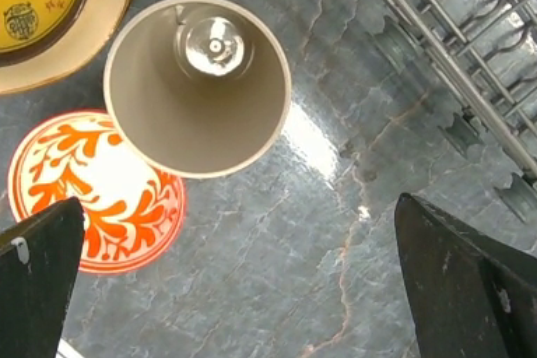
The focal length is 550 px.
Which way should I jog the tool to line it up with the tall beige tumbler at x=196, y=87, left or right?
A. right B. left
B.
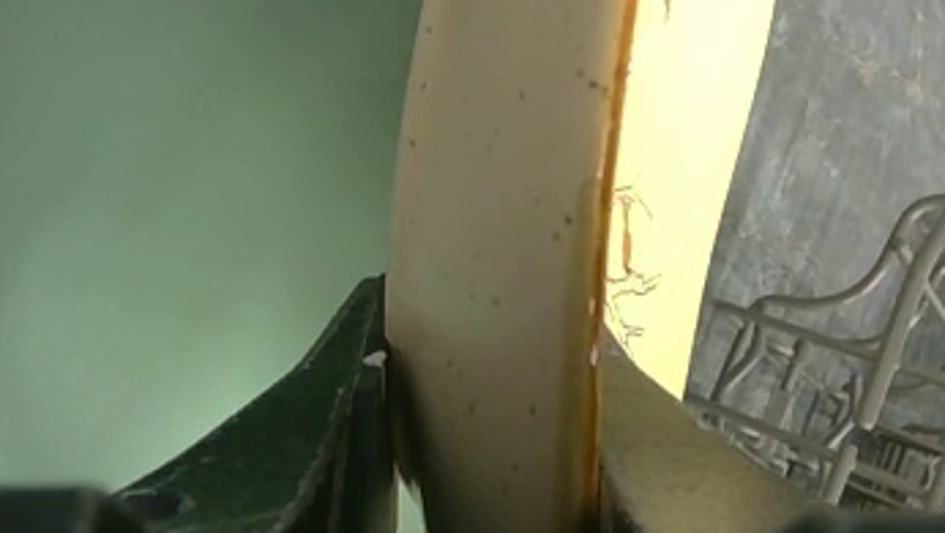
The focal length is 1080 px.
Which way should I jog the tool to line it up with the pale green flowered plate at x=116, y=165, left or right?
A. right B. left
B.
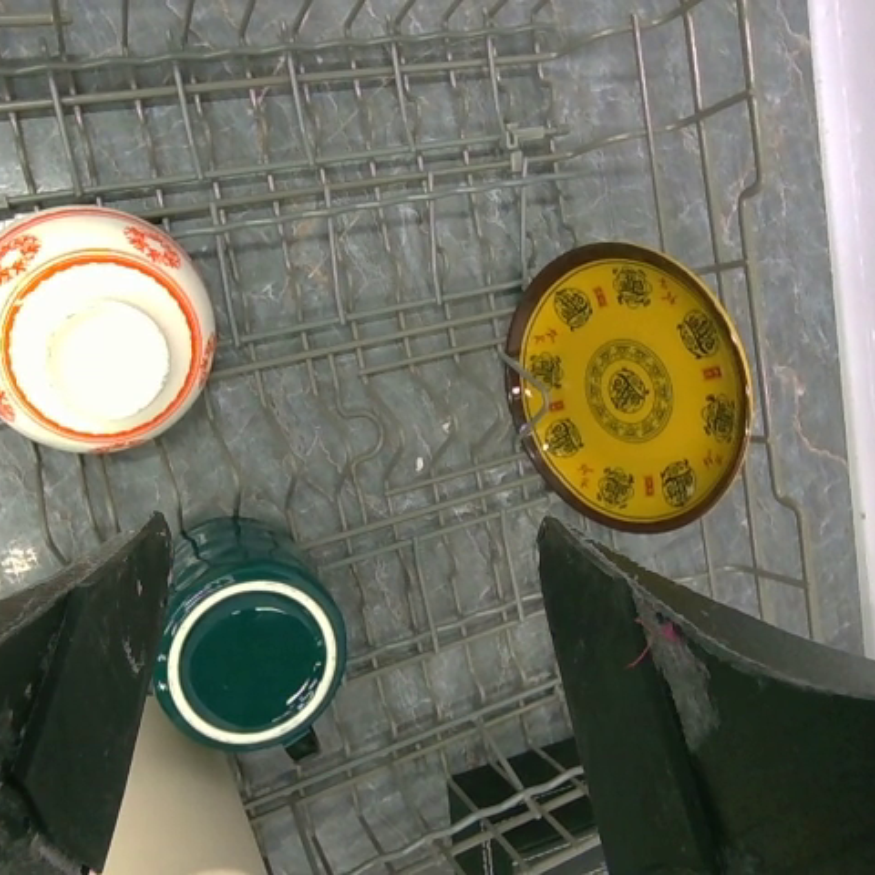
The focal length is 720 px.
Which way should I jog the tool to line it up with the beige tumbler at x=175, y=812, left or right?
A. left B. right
A.
